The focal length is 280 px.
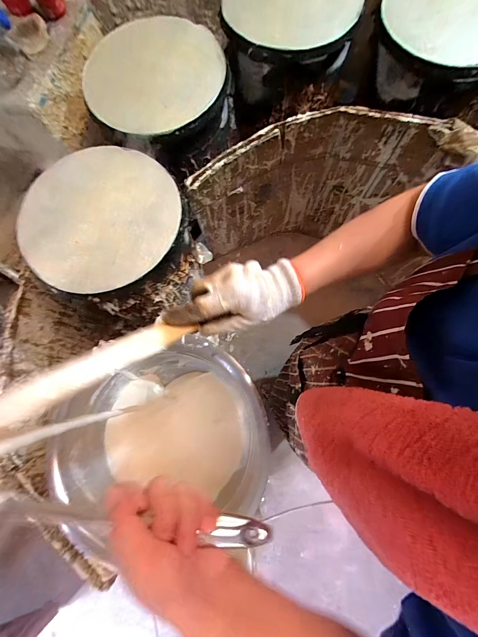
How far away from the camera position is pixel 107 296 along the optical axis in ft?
2.149

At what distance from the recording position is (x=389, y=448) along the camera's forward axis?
194mm

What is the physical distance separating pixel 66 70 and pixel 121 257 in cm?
71.5

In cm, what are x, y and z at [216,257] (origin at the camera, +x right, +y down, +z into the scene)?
(-12.0, -32.8, 150.8)

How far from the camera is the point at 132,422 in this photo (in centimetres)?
79.1

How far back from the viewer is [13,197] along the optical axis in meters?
1.343

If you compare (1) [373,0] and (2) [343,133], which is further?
(1) [373,0]

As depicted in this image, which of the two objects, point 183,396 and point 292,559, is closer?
point 183,396

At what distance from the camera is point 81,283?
2.068 feet

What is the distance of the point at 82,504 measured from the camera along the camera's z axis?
25.78 inches

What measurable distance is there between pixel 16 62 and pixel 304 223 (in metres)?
1.242

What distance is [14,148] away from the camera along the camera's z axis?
94.3 centimetres

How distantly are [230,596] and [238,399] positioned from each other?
0.578 m

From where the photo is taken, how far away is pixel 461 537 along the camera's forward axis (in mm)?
145

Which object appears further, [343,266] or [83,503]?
[83,503]

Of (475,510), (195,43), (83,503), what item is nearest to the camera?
(475,510)

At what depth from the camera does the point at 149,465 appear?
2.402 ft

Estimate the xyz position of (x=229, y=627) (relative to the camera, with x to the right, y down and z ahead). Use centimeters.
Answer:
(-0.6, 21.6, 19.7)

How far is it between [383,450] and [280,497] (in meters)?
1.304

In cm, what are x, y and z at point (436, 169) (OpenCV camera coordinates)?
(62.7, -47.3, 89.4)

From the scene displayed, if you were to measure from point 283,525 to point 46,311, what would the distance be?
1322mm

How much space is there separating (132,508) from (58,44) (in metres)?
1.264

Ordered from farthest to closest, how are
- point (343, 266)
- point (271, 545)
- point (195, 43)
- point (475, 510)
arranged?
point (271, 545) > point (195, 43) > point (343, 266) > point (475, 510)
